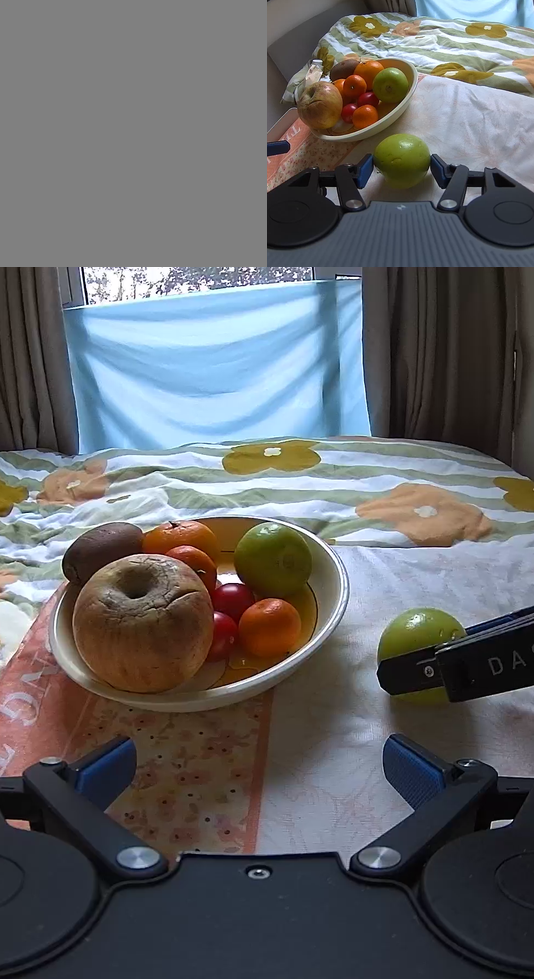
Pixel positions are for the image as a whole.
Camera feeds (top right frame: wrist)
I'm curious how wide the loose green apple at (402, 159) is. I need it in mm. 44 mm
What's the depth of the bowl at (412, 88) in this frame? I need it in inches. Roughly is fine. 8 in
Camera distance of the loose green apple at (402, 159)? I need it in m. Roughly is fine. 0.12 m
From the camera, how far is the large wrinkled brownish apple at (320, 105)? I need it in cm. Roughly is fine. 19 cm
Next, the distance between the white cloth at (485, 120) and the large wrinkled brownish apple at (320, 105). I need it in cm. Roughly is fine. 21 cm
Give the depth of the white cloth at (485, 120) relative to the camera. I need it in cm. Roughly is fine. 18 cm
